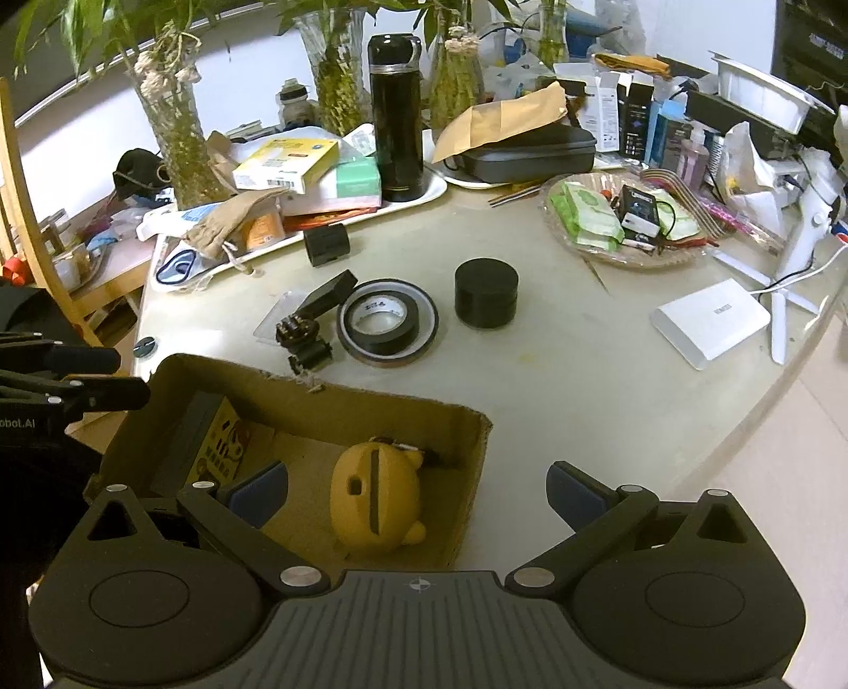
Question: To get to the white charger, which way along the depth axis does the white tray at pixel column 429, row 194 move, closer to the camera or farther from it?
Answer: Closer

Question: On the screen, to get to the cardboard box at pixel column 467, row 423, which vertical direction does the black block at pixel column 328, row 296 need to take?
Answer: Down

Question: The white charger won't move. To reach it, does the yellow toy go up or down in the image?
Answer: Up

